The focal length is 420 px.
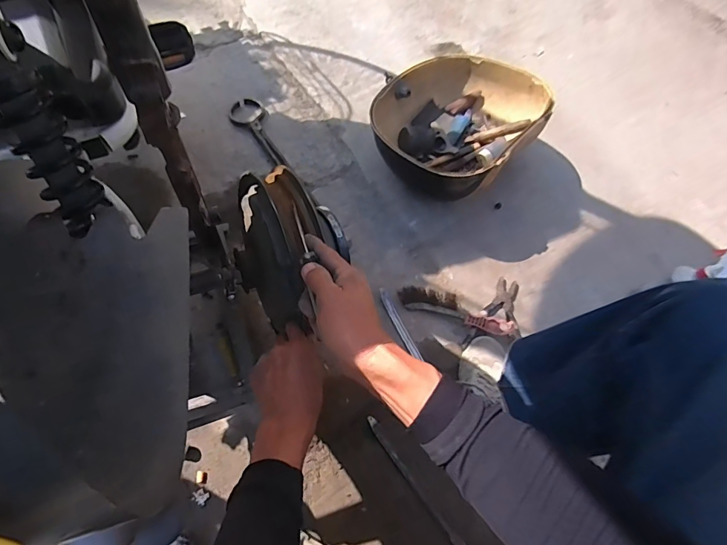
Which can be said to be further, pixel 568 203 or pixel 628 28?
pixel 628 28

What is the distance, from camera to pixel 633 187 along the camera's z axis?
1131mm

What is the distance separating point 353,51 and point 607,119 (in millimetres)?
737

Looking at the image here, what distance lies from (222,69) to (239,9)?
236 millimetres

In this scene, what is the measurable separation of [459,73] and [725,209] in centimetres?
76.2

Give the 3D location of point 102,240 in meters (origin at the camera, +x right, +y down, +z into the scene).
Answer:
(-0.189, -0.023, 0.286)

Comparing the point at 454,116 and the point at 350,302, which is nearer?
the point at 350,302

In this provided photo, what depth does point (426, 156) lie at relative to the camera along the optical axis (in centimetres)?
103.1

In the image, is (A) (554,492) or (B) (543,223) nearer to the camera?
(A) (554,492)

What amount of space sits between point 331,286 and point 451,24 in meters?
1.226

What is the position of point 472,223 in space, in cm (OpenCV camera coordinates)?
(24.8, -11.3, 98.9)

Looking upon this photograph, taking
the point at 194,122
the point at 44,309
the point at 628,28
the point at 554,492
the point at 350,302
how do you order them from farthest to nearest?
the point at 628,28
the point at 194,122
the point at 350,302
the point at 554,492
the point at 44,309

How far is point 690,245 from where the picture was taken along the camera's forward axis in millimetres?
1075

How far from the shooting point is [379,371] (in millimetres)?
376

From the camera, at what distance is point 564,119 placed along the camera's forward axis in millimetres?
1194

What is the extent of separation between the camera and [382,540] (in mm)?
711

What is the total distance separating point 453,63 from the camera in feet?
3.397

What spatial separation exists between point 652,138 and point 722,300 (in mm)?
1001

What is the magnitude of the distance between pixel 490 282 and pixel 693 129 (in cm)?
83.1

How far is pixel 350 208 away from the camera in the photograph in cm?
96.6

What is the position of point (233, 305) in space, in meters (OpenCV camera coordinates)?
(-0.257, 0.065, 0.800)

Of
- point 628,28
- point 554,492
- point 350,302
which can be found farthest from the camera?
point 628,28

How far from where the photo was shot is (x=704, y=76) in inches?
55.21
